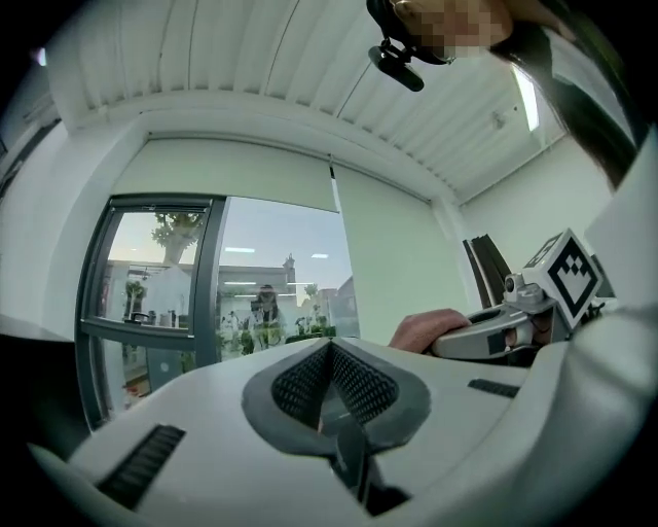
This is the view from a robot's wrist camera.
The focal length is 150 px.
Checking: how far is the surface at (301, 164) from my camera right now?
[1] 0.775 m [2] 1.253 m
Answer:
[2] 1.253 m
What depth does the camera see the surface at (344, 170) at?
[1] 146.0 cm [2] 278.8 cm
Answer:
[1] 146.0 cm
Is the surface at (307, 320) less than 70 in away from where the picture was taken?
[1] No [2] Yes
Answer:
[2] Yes
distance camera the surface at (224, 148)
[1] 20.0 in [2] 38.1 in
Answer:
[2] 38.1 in
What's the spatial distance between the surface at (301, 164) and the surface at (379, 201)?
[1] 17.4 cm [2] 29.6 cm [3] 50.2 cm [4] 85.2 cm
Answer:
[4] 85.2 cm
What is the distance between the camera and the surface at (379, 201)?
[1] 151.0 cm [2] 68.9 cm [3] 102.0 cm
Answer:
[1] 151.0 cm
